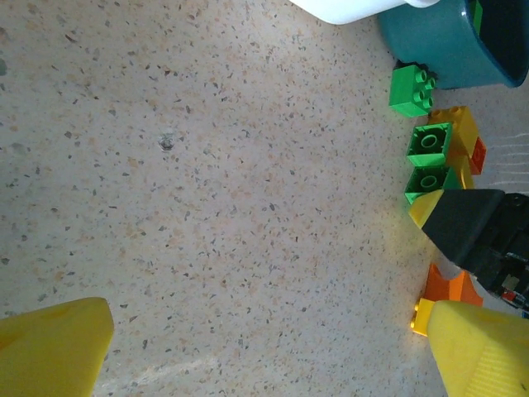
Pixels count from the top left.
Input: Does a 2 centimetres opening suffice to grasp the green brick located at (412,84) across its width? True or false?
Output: False
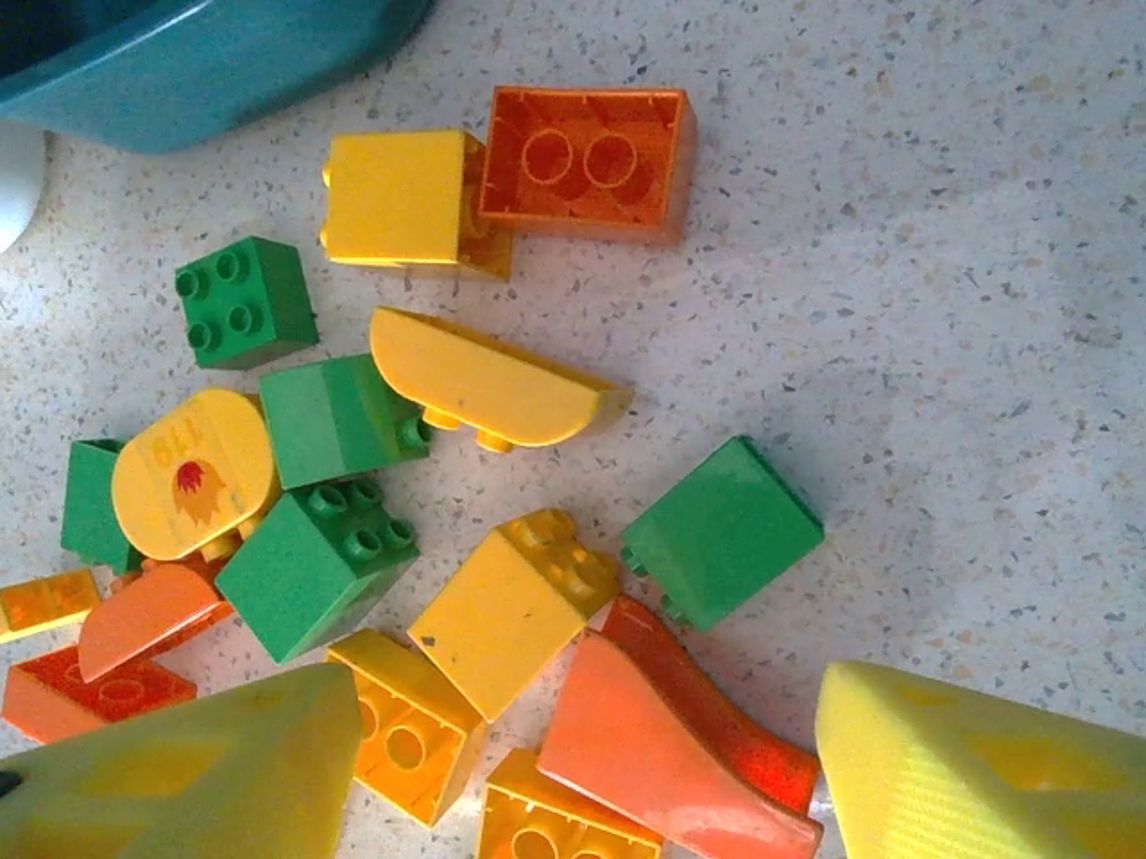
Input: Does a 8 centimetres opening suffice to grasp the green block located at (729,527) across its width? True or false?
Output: True
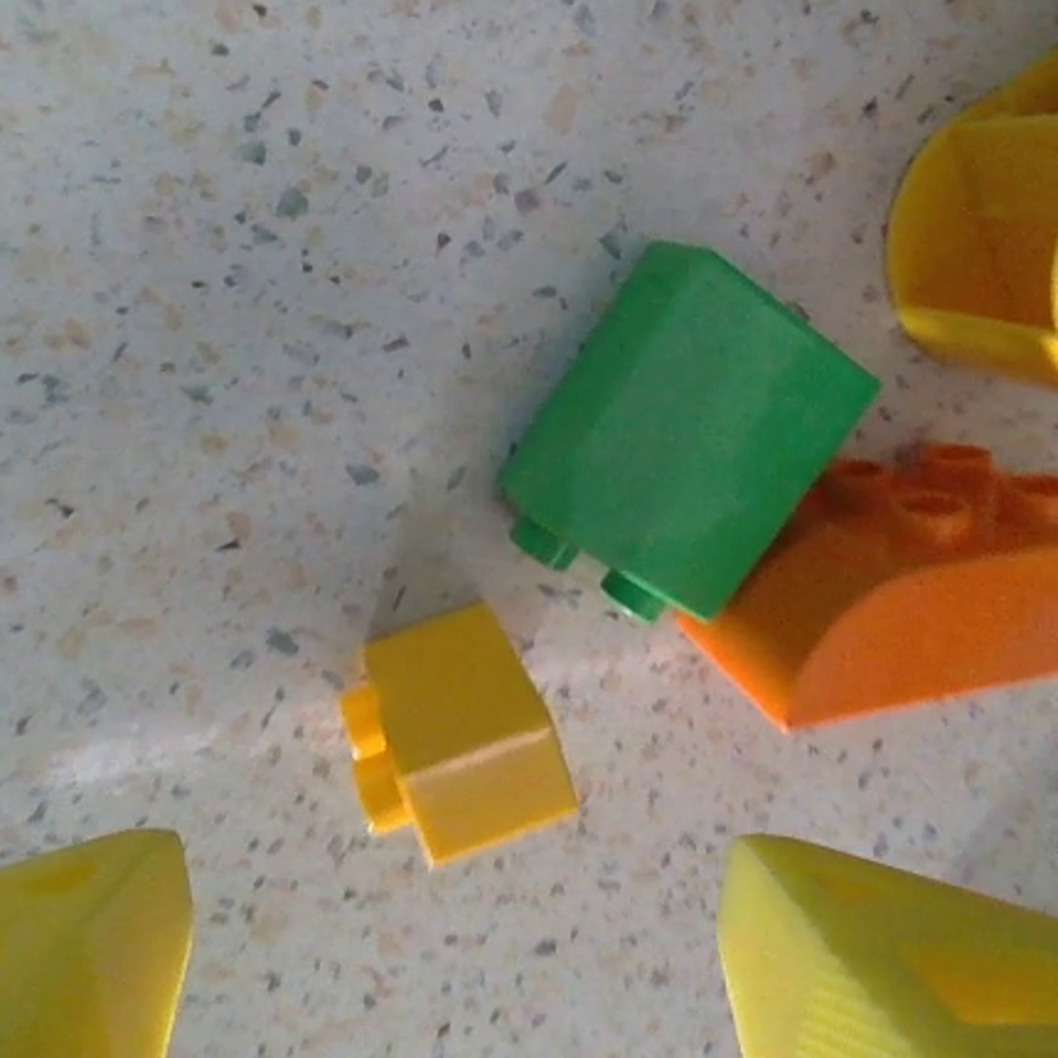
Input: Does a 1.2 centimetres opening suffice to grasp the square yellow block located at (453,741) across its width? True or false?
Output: False
